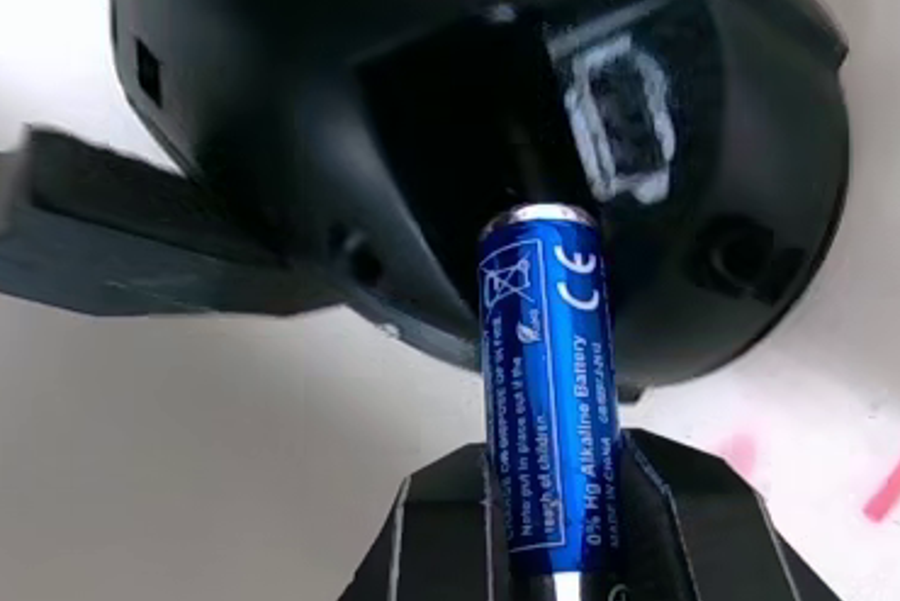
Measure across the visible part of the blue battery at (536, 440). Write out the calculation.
True span ≈ 1.3 cm
Endpoints: (487, 444), (618, 434)
Apparent span = √((618 − 487)² + (444 − 434)²) = 131 px
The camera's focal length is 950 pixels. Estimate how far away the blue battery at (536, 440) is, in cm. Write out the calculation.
Distance = focal length × true span / apparent span = 950 × 1.3 / 131 = 9.4 cm
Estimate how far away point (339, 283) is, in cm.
11.9
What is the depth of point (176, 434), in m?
0.164
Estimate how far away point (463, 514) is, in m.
0.082
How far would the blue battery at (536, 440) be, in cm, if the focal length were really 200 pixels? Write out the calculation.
Distance = focal length × true span / apparent span = 200 × 1.3 / 131 = 2.0 cm
